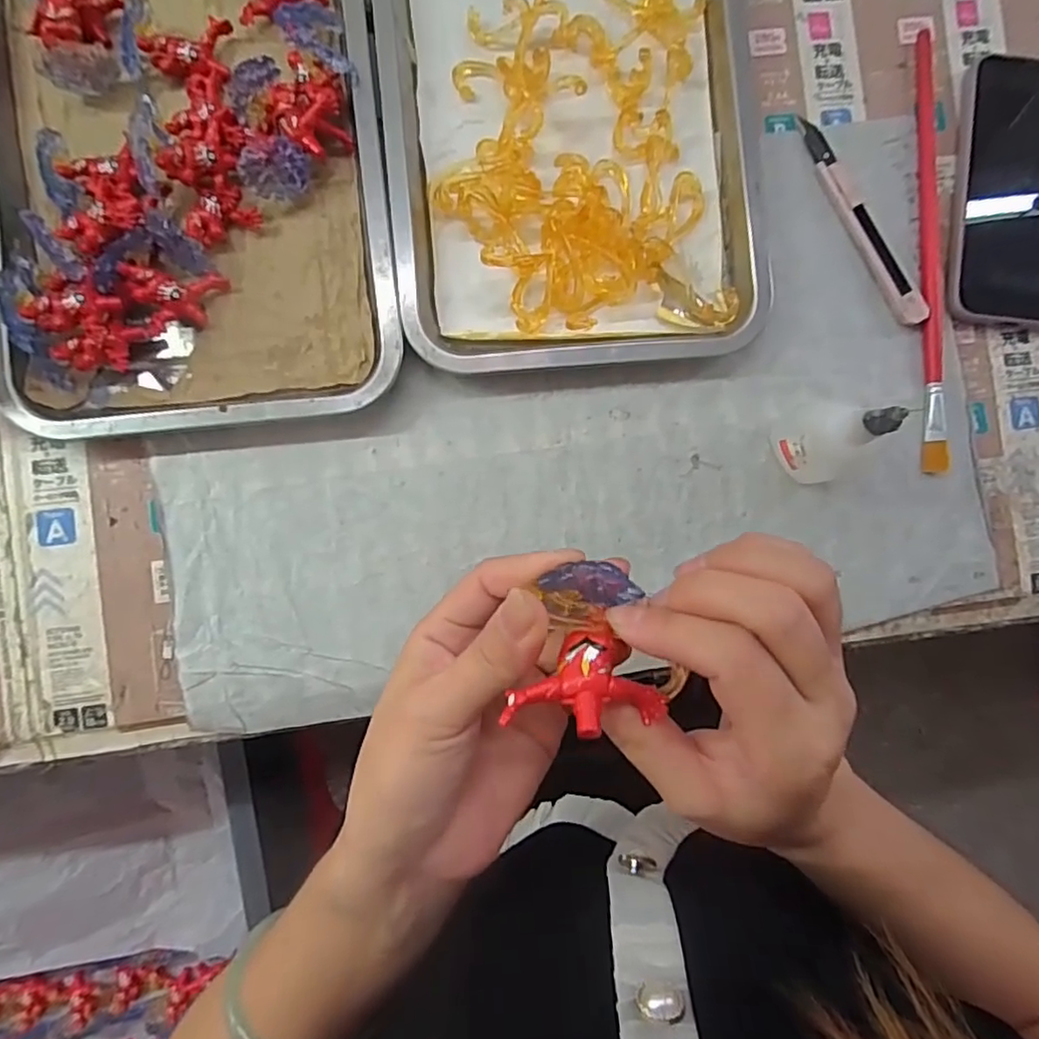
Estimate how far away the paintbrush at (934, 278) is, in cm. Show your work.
Edges: (925, 27), (937, 476)
Real size across the view: about 27.3 cm
Size in the image = sqrt((937 - 925)^2 + (476 - 27)^2) = 449 px
Focal length: about 600 px
Depth = focal length * real size / size in the image = 600 * 27.3 / 449 = 36.5 cm
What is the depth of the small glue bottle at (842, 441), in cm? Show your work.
Edges: (795, 481), (902, 405)
Real size across the view: about 6.9 cm
Size in the image = sqrt((902 - 795)^2 + (481 - 405)^2) = 131 px
Depth = focal length * real size / size in the image = 600 * 6.9 / 131 = 31.6 cm
